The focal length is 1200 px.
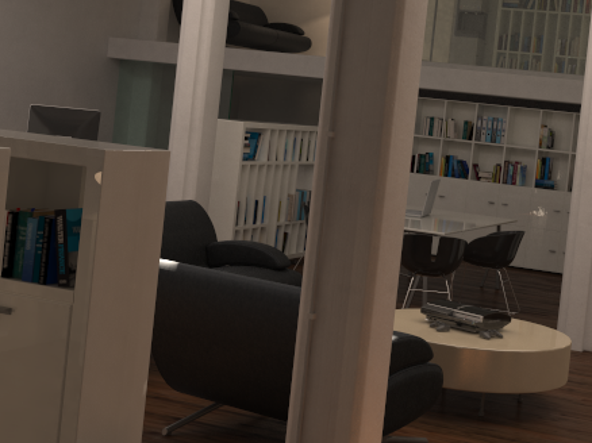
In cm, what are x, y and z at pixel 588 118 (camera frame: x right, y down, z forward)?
(297, -104, 1191)

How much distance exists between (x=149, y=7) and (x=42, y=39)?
277 centimetres

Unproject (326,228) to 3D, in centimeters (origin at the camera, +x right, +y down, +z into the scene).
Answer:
(16, 4, 625)

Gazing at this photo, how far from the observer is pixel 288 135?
52.0 feet

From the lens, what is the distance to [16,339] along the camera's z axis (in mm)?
5621

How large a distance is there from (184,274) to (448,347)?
2237 mm

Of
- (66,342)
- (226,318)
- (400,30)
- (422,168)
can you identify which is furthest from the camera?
(422,168)

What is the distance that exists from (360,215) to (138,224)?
1149 millimetres

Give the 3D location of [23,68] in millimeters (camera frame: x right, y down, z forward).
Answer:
(-4174, -2383, 18979)

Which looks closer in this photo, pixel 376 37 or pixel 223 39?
pixel 376 37

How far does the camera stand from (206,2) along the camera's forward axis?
1375cm

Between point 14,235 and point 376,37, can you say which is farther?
point 376,37

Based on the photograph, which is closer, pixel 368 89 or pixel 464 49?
pixel 368 89

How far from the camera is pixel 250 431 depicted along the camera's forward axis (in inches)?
321

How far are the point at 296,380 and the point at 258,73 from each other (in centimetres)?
1473

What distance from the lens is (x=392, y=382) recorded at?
753 cm

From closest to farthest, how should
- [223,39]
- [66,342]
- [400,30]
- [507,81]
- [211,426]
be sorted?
[66,342] → [400,30] → [211,426] → [223,39] → [507,81]

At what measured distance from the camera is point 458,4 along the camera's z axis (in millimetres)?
19189

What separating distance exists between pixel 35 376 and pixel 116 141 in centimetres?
1600

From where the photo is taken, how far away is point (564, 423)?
29.6ft

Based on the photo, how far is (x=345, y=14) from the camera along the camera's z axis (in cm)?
615

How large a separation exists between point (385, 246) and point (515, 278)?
11274mm

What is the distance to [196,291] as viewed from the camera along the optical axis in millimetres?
7426
